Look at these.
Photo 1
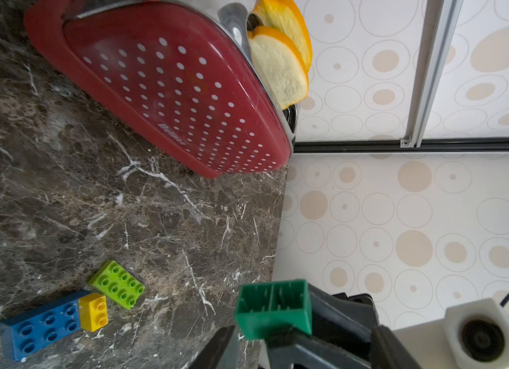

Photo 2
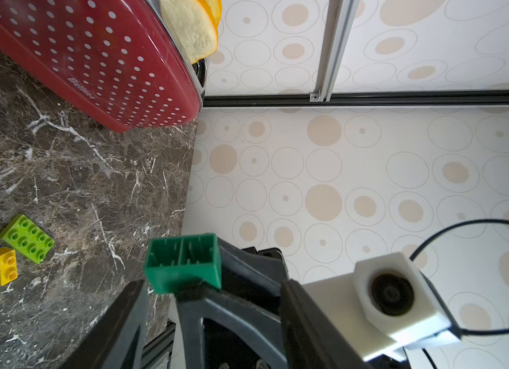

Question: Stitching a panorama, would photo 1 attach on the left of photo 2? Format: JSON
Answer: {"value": "yes"}

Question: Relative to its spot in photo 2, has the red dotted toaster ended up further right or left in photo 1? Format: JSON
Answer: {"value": "right"}

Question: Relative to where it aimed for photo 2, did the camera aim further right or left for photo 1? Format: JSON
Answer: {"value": "left"}

